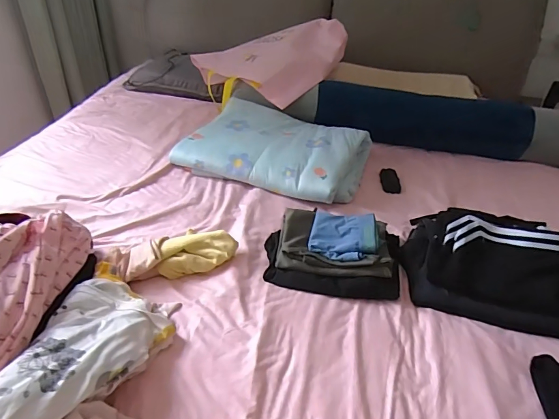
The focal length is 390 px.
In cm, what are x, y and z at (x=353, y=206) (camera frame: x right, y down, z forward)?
(19.9, -0.9, 103.9)

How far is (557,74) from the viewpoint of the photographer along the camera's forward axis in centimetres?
173.4

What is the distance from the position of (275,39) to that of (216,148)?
1.976 ft

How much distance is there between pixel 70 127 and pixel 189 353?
3.359 ft

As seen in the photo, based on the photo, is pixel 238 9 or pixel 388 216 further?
pixel 238 9

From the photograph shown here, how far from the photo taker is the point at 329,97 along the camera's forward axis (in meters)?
1.316

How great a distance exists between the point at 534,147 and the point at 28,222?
1.410 m

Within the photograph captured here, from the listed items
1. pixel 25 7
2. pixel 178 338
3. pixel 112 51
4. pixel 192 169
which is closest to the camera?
pixel 178 338

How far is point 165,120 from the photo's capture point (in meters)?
1.412

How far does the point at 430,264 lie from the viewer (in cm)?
79.8

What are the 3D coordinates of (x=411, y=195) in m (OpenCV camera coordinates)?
(0.380, -0.039, 1.115)

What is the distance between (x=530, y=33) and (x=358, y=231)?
1.506 meters

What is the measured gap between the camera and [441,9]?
1.710m

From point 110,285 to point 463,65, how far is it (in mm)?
1819

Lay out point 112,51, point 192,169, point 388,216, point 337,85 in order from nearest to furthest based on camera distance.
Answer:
point 388,216 → point 192,169 → point 337,85 → point 112,51

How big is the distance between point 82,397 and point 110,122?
1075mm

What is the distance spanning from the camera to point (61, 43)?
1.726 meters

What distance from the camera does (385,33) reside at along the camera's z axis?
1.821 meters

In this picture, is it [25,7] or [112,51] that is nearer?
[25,7]

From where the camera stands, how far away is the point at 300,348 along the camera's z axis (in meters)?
0.673

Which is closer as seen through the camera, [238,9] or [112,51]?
[238,9]

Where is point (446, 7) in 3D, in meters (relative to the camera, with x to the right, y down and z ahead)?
(0.735, -0.889, 1.694)

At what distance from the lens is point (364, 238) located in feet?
2.669
